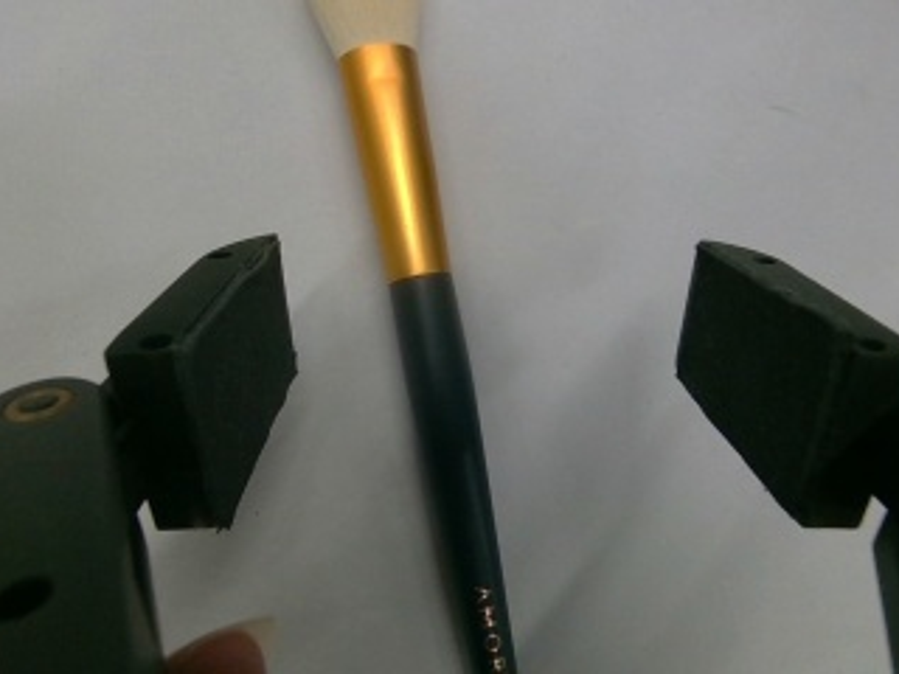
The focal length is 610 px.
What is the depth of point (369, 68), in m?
0.118
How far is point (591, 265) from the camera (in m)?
0.132
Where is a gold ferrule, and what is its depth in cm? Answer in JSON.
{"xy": [380, 68], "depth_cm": 11.8}
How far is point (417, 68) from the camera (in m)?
0.124
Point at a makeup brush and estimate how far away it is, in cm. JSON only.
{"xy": [400, 141], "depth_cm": 11.8}
